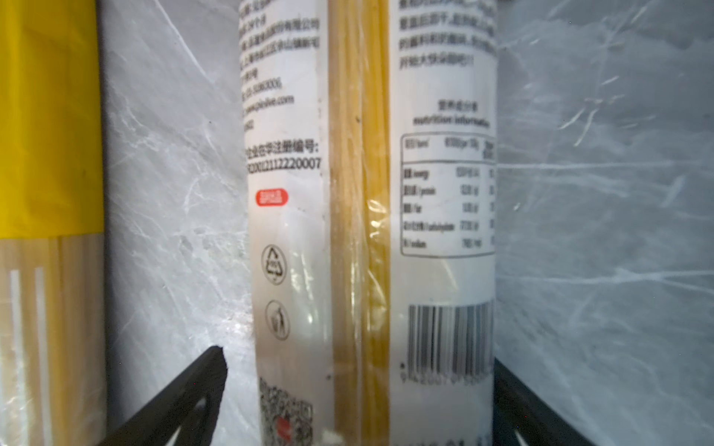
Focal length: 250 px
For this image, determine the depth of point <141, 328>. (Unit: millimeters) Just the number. 120
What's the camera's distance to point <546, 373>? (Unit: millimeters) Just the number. 94
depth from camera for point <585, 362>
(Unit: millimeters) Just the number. 92
